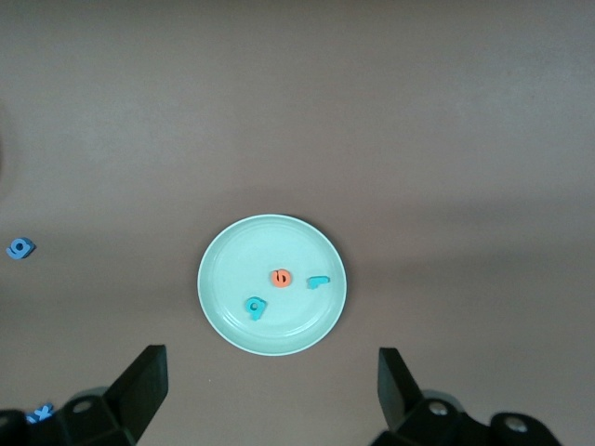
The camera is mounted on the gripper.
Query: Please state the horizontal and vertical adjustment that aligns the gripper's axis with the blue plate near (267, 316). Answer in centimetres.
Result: 3.2 to the left, then 10.9 down
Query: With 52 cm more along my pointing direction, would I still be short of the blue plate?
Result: No.
